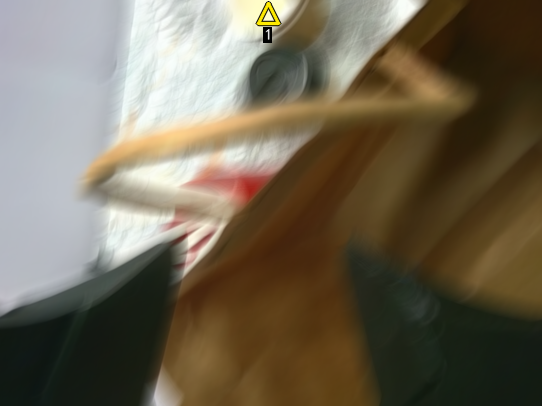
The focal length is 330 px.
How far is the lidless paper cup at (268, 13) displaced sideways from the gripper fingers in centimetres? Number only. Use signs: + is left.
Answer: -0.4
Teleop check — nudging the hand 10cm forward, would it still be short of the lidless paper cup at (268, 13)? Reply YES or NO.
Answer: YES.
